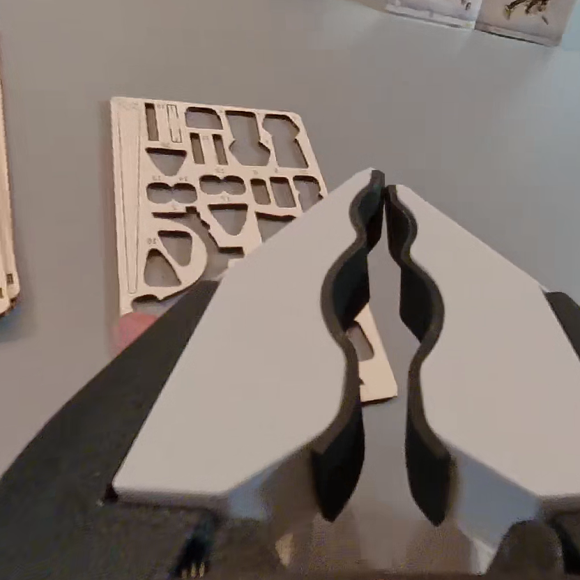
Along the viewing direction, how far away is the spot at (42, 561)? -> I'd estimate 67 mm.
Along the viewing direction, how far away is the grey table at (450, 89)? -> I'd estimate 358 mm.
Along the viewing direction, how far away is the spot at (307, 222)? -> I'd estimate 113 mm.
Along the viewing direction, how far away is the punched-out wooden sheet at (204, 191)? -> I'd estimate 250 mm.
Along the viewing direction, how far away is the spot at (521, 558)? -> I'd estimate 57 mm.
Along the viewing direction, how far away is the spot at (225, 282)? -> I'd estimate 101 mm.
